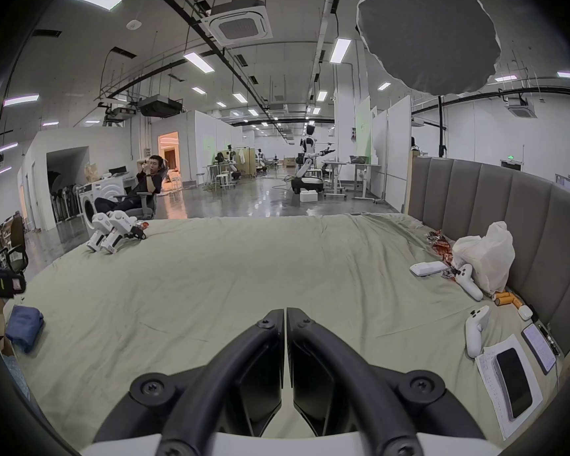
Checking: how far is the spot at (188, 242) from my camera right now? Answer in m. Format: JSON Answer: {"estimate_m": 0.72}
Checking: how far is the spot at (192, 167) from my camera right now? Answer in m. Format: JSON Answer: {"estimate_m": 6.01}
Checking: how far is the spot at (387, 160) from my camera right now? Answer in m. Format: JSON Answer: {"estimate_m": 2.90}
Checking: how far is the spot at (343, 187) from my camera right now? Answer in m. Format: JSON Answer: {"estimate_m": 4.60}
